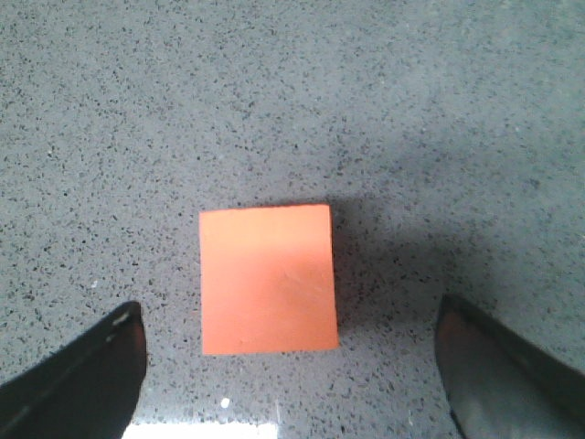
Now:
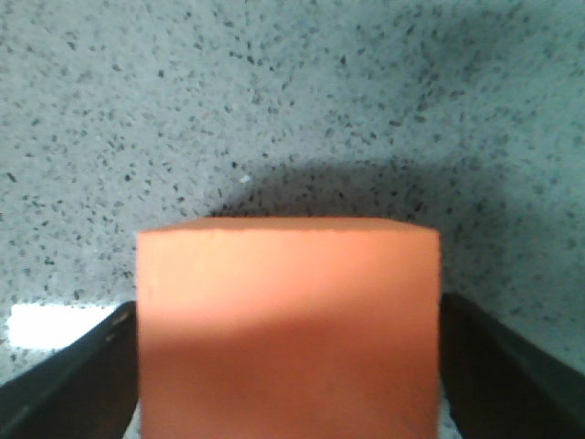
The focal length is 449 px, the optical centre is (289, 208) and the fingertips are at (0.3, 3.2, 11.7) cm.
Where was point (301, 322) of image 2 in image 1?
[272, 248]
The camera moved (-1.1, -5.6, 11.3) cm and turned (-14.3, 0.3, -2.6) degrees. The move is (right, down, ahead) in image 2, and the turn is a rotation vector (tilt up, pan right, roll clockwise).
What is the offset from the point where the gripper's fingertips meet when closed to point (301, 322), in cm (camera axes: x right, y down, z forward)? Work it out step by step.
Same point in image 1: (272, 248)
Lens distortion: small
Without the rotation = (272, 248) rotated by (14.3, -0.3, 2.6) degrees = (270, 134)
Parallax in y = 134 - 322 = -188 px
Pixels from centre = 134 - 208 = -74 px
Depth = (focal length * move down - pixels from centre * move ahead) / parallax = (449 * (-5.6) - (-74) * 11.3) / (-188) = (-2514.4 - (-836.2)) / (-188) = -1678.2 / (-188) = 8.9 cm
Right of the camera = (x - centre x) * depth / focal length = (301 - 289) * 8.9 / 449 = 0.2 cm
Down from the camera = (y - centre y) * depth / focal length = (322 - 208) * 8.9 / 449 = 2.3 cm
Offset = (right, down, depth) - fingertips = (0.2, 2.3, 8.9) - (0.3, 3.2, 11.7) = (-0.1, -0.9, -2.8) cm
Between the fingers? no
